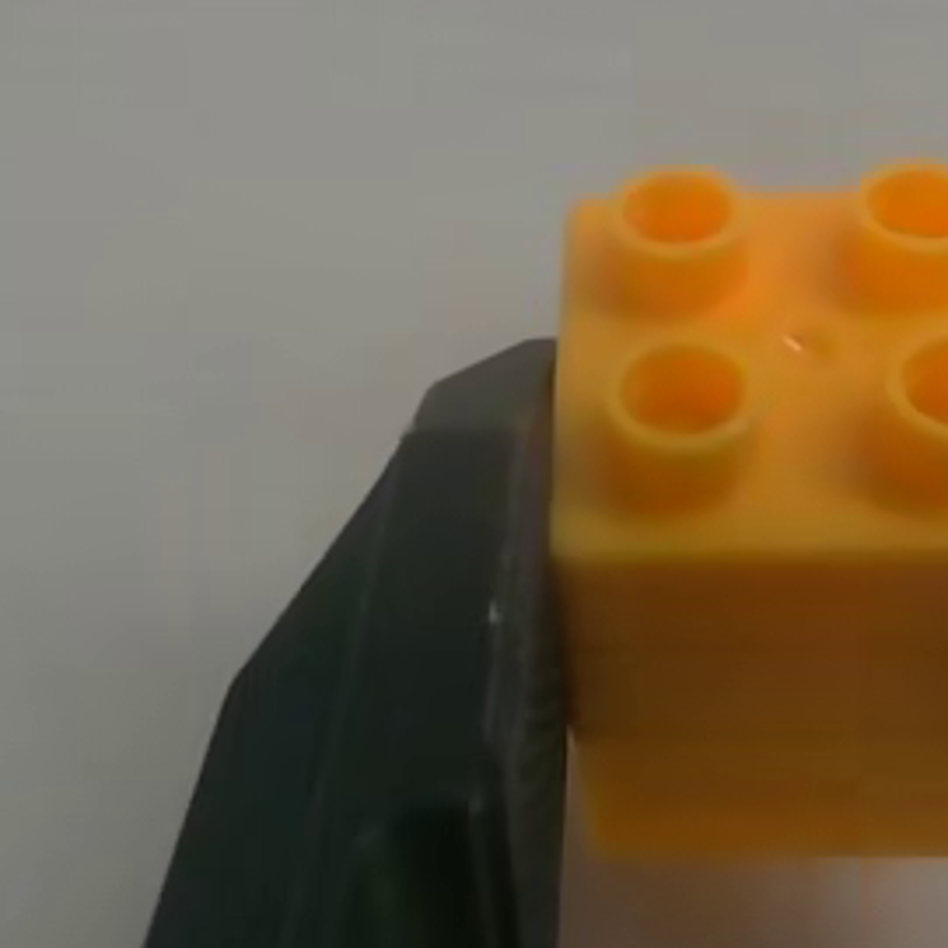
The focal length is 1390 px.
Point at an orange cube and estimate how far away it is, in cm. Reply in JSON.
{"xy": [820, 487], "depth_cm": 7.7}
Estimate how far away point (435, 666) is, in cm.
6.2
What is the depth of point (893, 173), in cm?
8.9
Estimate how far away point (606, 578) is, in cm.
7.6
